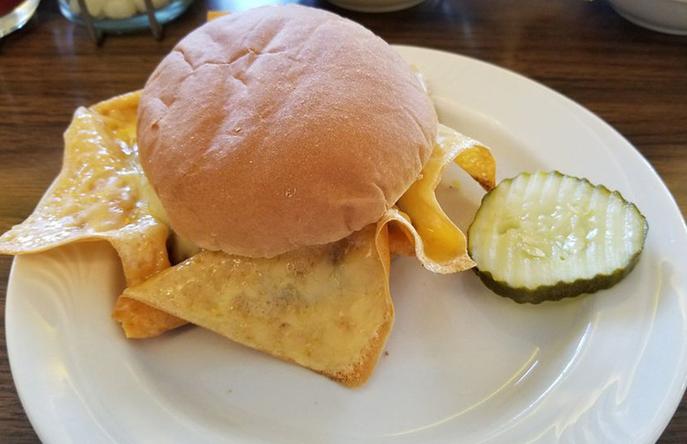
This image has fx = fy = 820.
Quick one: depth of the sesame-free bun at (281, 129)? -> 27.1 cm
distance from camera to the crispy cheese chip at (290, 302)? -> 29.5 cm
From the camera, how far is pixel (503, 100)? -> 36.6 cm
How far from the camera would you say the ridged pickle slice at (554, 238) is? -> 30.0 cm
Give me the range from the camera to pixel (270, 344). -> 29.1 cm
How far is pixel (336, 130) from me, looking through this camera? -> 27.2 cm
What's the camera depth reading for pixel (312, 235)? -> 27.6 cm
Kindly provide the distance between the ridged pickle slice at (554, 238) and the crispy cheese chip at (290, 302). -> 10.0 cm
